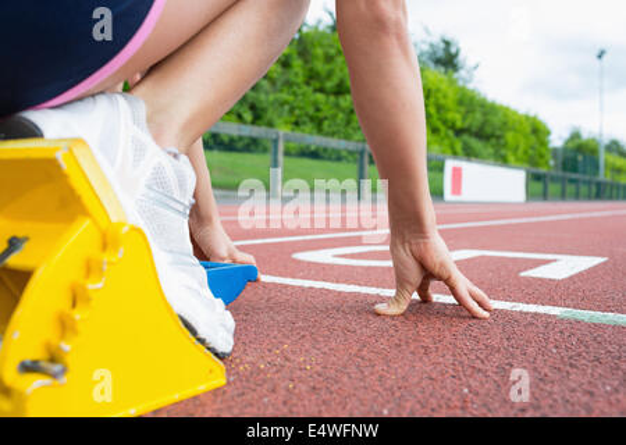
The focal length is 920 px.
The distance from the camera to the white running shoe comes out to 759 millimetres.
